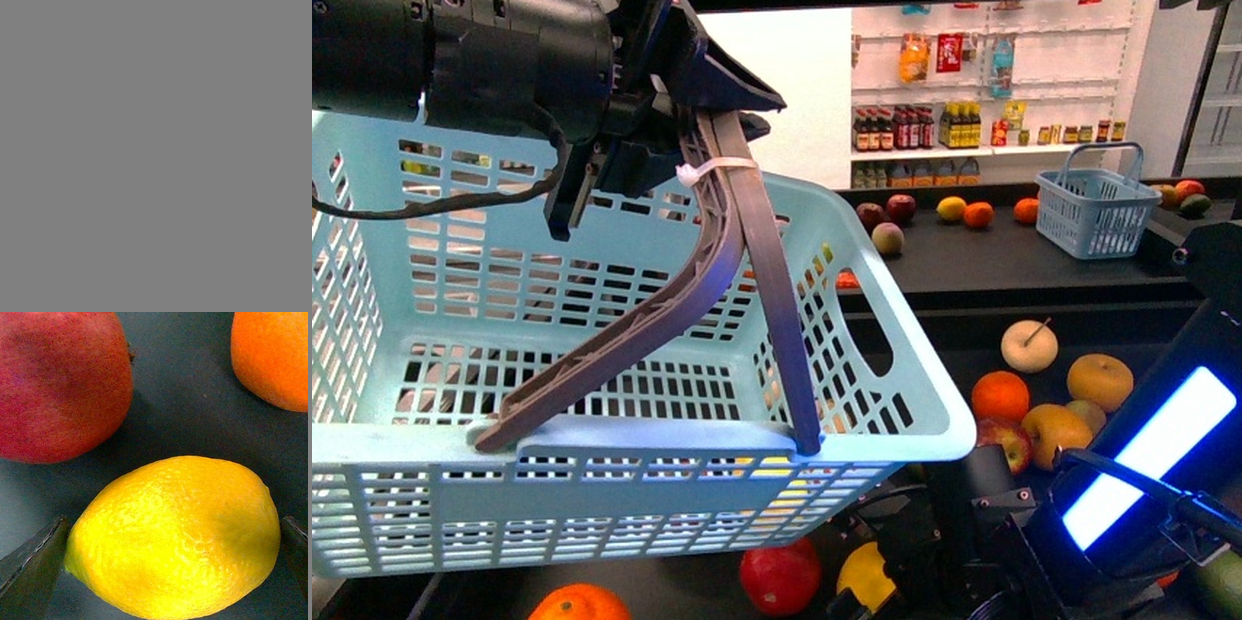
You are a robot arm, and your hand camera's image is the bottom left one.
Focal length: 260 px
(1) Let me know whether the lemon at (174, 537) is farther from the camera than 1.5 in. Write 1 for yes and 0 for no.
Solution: 1
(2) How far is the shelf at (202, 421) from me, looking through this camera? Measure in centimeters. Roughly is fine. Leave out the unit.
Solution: 15
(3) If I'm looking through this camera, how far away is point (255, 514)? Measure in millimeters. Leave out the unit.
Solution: 86
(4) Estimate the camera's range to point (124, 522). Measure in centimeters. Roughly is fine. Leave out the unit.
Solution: 8
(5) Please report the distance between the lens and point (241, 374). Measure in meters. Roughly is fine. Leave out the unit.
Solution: 0.13
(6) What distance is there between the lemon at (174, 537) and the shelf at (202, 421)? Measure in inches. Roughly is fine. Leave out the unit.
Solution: 4
